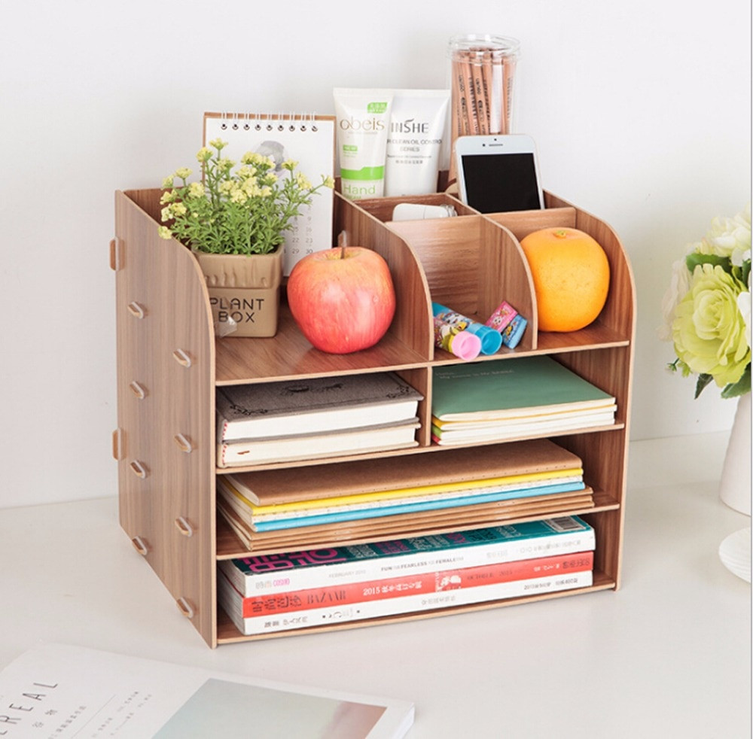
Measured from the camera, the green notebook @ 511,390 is 5 feet away.
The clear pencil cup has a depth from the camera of 5 feet.
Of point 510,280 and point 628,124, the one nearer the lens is point 510,280.
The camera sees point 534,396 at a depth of 5 feet.
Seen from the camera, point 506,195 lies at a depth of 5 feet.
